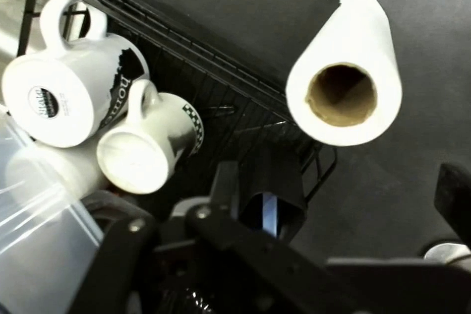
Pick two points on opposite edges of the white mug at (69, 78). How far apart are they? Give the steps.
True span ≈ 12.4 cm
Edges: (30, 134), (106, 27)
Apparent span = sqrt((106 - 30)^2 + (134 - 27)^2) = 131 px
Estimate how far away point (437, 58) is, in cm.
38.9
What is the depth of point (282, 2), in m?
0.393
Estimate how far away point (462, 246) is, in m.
0.471
